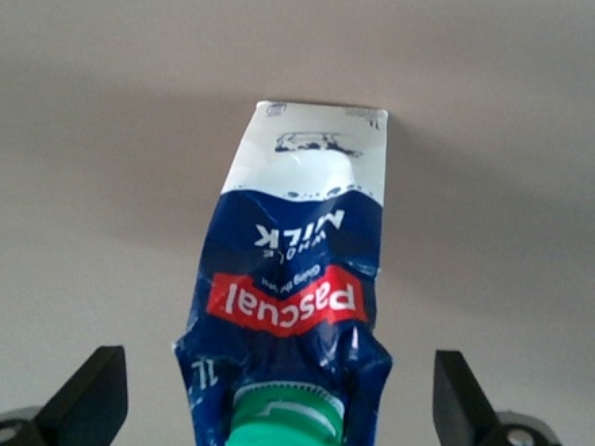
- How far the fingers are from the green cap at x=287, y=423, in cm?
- 3.2cm
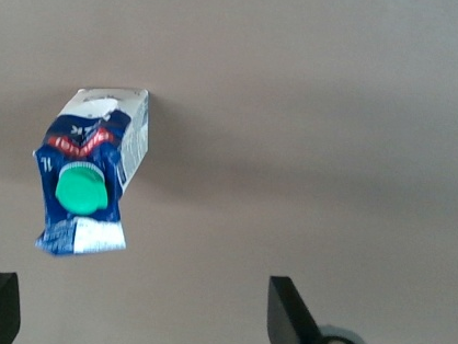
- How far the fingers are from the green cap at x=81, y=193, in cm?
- 12.5cm
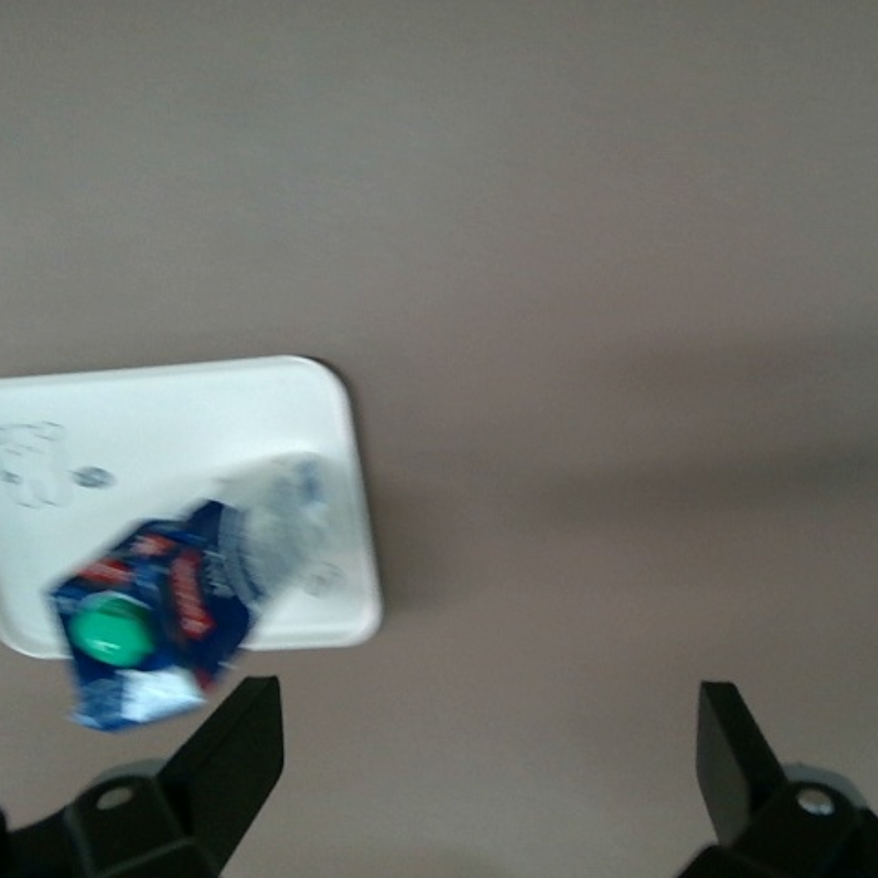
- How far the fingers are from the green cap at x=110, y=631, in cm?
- 25.7cm
